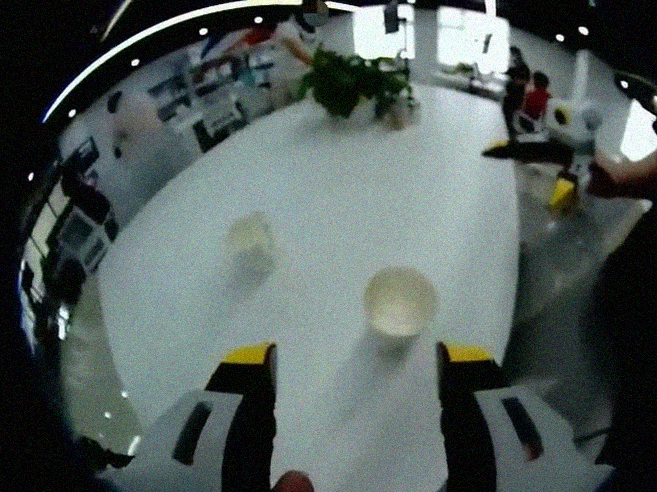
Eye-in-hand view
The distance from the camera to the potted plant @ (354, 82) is 52.4 centimetres.
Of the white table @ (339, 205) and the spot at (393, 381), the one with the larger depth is the white table @ (339, 205).
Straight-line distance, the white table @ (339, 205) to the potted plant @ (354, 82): 43.6 centimetres.
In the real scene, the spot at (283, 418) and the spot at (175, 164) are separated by 103.9 centimetres, point to point.
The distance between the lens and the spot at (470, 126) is 72.9 centimetres.
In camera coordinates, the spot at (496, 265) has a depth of 32.4 centimetres.
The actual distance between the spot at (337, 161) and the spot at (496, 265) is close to 46.3 centimetres.
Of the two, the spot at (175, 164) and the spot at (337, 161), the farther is the spot at (175, 164).
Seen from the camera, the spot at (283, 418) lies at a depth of 21.2 centimetres.
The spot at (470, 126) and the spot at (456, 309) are 84.6 centimetres apart.
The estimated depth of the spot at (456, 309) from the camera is 28.8 centimetres.
